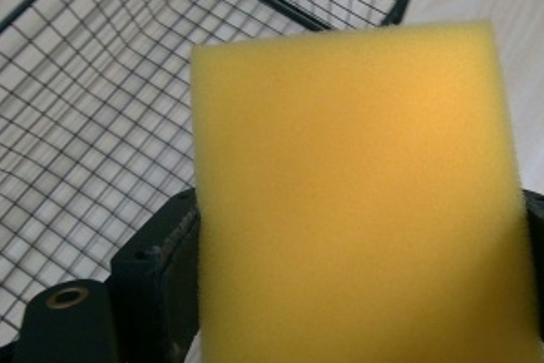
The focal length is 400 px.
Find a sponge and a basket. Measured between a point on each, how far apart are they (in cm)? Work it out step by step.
Sponge: pixel (355, 217), depth: about 8.2 cm
Basket: pixel (53, 135), depth: about 24.3 cm
Gap across the image: about 17.6 cm
Depth gap = 24.3 - 8.2 = 16.1 cm
Distance = sqrt(gap across the image^2 + depth gap^2) = sqrt(17.6^2 + 16.1^2) = 23.9 cm
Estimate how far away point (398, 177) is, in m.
0.083
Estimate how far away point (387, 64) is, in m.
0.086
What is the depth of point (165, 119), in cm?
24.8
